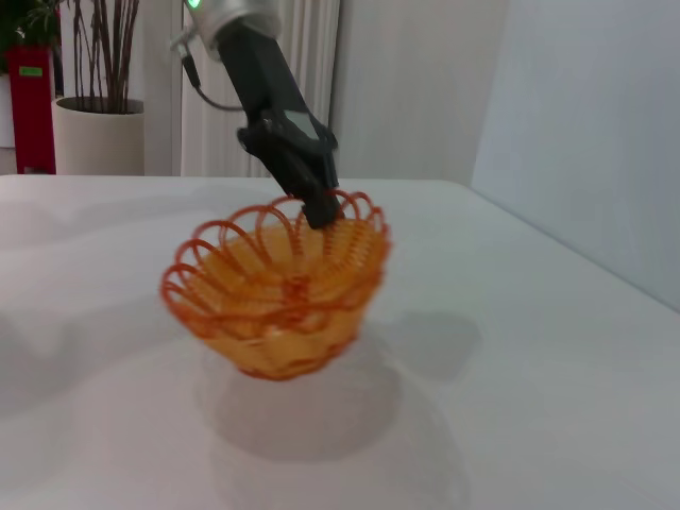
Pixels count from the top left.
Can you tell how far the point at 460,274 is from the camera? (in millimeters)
587
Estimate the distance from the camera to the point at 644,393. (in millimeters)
428
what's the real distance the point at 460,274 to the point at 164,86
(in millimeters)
1420
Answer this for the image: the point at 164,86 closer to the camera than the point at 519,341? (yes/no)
no
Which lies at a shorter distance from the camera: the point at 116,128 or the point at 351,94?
point at 351,94
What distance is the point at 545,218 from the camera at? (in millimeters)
735
